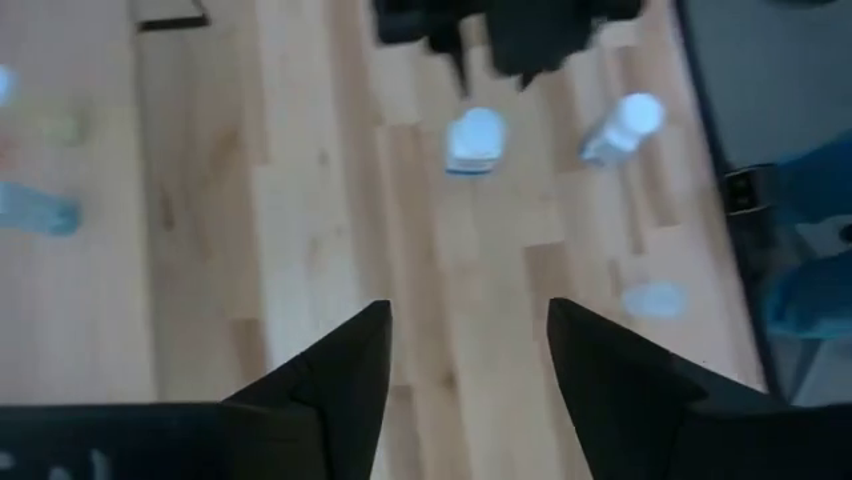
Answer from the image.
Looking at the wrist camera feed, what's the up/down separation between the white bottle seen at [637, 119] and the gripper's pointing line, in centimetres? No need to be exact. up: 3 centimeters
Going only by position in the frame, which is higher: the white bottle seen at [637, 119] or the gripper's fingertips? the white bottle seen at [637, 119]
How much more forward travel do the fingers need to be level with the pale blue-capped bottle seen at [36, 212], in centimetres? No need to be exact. about 13 centimeters
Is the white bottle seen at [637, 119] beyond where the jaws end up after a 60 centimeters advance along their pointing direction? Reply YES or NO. NO
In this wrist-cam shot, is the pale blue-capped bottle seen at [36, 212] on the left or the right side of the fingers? left
